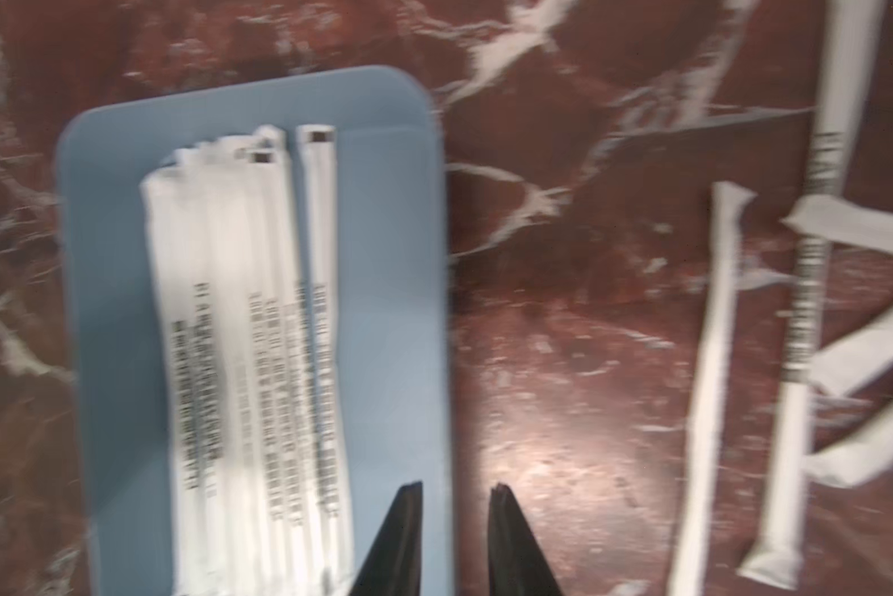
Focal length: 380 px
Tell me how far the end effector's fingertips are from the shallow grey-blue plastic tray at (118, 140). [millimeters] 232
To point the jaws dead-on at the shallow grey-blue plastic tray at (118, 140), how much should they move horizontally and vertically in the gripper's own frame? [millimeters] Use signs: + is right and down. [-173, -63]
